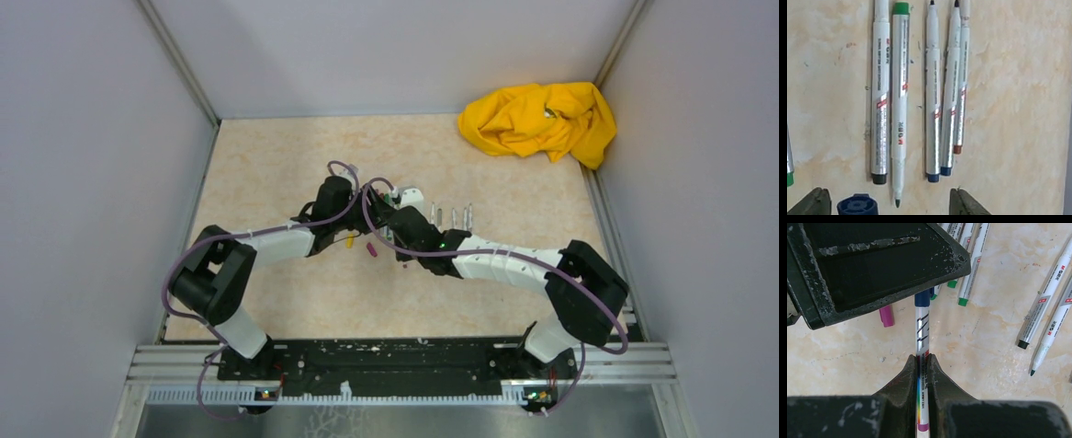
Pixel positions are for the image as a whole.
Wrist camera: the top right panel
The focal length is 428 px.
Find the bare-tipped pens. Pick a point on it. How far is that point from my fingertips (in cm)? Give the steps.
Where the fingertips would meet: pixel (888, 199), depth: about 14.9 cm
Bare-tipped pens: pixel (927, 84), depth: about 30.7 cm
Forward = object depth - fingertip depth = 30.7 - 14.9 = 15.8 cm
Right of the fingertips: about 2.8 cm
Down from the fingertips: about -6.2 cm
Distance = sqrt(forward^2 + right^2 + down^2) = sqrt(15.8^2 + 2.8^2 + (-6.2)^2) = 17.2 cm
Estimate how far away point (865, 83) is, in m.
0.260
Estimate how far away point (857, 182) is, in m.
0.267
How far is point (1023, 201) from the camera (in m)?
0.512
